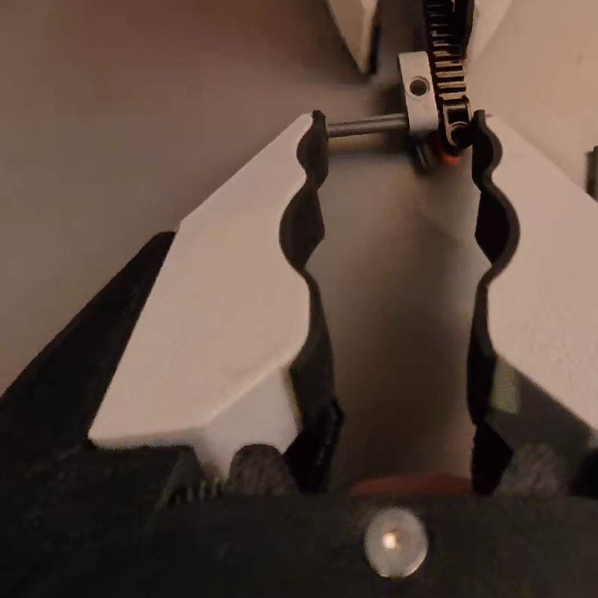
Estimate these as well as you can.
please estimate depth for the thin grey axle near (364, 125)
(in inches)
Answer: About 5.4 inches.
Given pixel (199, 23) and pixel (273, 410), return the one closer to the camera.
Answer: Should be pixel (273, 410).
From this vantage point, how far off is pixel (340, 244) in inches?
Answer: Close to 5.9 inches.
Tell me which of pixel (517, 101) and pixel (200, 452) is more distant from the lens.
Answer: Pixel (517, 101) is farther.
